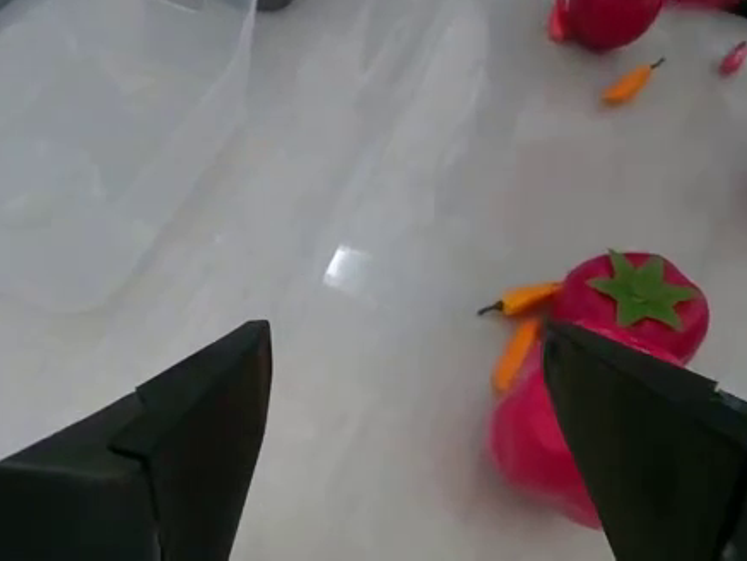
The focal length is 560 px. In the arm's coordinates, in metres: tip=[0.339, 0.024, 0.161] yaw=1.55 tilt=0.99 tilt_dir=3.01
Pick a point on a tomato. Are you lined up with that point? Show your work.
Tomato: pixel (612, 11)
Where the gripper would land if lowered straight down: (318, 519)
Offset right in the image ≈ 0.201 m
Offset up in the image ≈ 0.347 m
Image right, in the arm's axes = (cos(yaw), sin(yaw)) = (cos(1.55), sin(1.55)) = (0.021, 1.000)
Image up, in the arm's axes = (-sin(yaw), cos(yaw)) = (-1.000, 0.021)
Move = offset right * image right + offset up * image up = 0.201 * (0.021, 1.000) + 0.347 * (-1.000, 0.021) = (-0.343, 0.208) m
Goal = tip + move = (0.339, 0.024) + (-0.343, 0.208) = (-0.004, 0.232) m
Length of the move = sqrt((-0.343)^2 + 0.208^2) = 0.401 m
Lined up (within 0.02 m)? 0.401 >= 0.02, so no
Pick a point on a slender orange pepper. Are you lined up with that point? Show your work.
Slender orange pepper: pixel (628, 88)
Where the gripper would land if lowered straight down: (318, 519)
Offset right in the image ≈ 0.216 m
Offset up in the image ≈ 0.298 m
Image right, in the arm's axes = (cos(yaw), sin(yaw)) = (cos(1.55), sin(1.55)) = (0.021, 1.000)
Image up, in the arm's axes = (-sin(yaw), cos(yaw)) = (-1.000, 0.021)
Move = offset right * image right + offset up * image up = 0.216 * (0.021, 1.000) + 0.298 * (-1.000, 0.021) = (-0.293, 0.222) m
Goal = tip + move = (0.339, 0.024) + (-0.293, 0.222) = (0.046, 0.246) m
Length of the move = sqrt((-0.293)^2 + 0.222^2) = 0.368 m
Lined up (within 0.02 m)? 0.368 >= 0.02, so no
